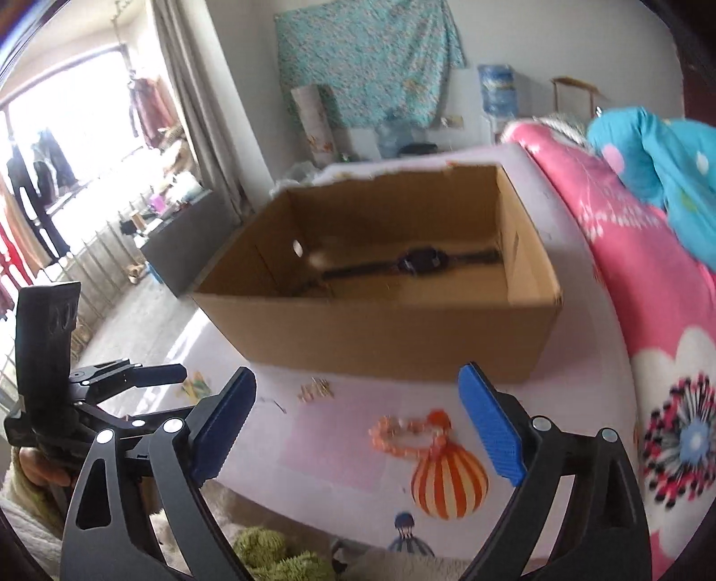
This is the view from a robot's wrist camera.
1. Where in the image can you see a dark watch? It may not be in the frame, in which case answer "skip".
(419,262)
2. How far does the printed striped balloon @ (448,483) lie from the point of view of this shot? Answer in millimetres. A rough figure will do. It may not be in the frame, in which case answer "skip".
165
